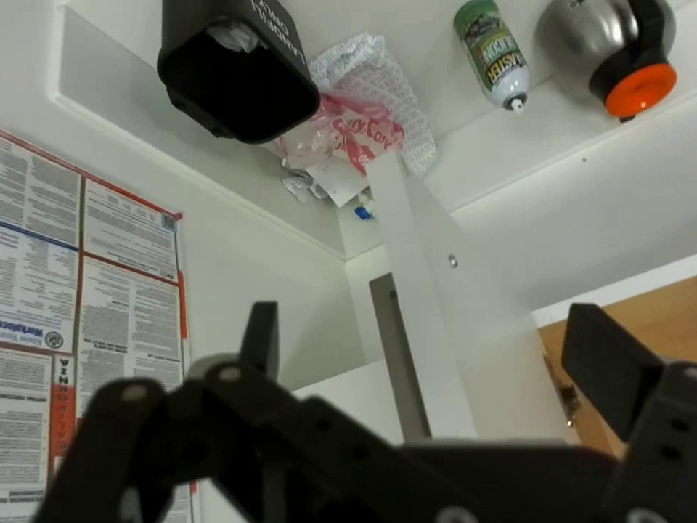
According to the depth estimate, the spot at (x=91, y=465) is 85 mm from the camera.
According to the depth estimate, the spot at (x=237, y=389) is 109 mm from the camera.
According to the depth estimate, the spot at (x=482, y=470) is 91 mm from the camera.
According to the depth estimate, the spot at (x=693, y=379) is 117 mm from the camera.
